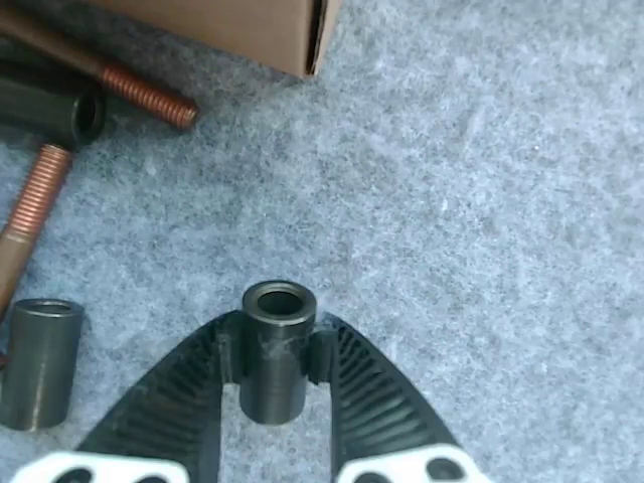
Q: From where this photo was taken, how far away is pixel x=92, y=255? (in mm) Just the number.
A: 127
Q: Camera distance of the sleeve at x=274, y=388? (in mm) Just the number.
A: 109
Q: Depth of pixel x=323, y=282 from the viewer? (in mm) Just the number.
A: 129
